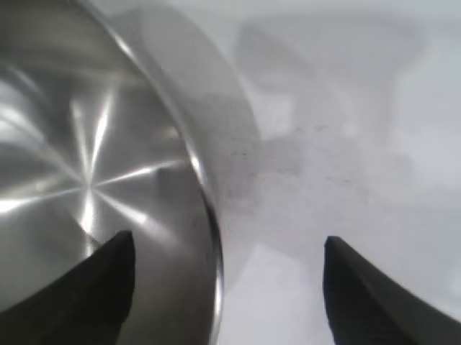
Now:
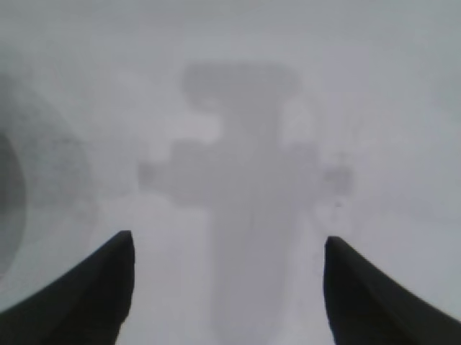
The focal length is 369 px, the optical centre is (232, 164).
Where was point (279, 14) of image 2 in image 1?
out of view
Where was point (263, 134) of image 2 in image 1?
out of view
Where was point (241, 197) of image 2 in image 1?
out of view
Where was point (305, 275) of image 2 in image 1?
out of view
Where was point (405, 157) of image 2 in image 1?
out of view
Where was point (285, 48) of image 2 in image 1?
out of view
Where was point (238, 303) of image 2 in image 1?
out of view
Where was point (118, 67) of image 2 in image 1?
out of view
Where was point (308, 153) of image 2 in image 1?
out of view
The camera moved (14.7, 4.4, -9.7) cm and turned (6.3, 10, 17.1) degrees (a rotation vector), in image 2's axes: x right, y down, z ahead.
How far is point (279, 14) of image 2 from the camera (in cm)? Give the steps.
Same point in image 1: out of view, so can't triangulate
Depth ≈ 25.9 cm
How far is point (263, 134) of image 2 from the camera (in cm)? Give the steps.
Same point in image 1: out of view, so can't triangulate
Depth ≈ 27.3 cm
